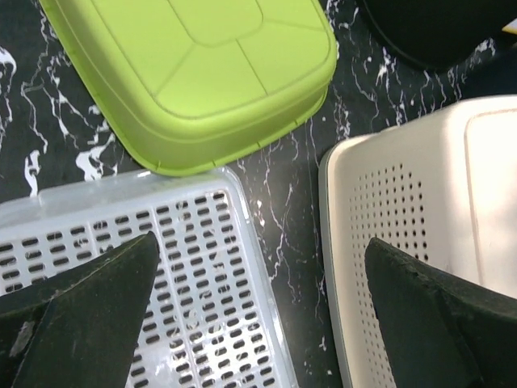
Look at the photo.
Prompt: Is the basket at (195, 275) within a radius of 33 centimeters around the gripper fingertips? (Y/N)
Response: Y.

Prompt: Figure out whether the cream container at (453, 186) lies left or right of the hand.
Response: right

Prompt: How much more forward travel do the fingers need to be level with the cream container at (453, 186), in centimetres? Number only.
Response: 9.9

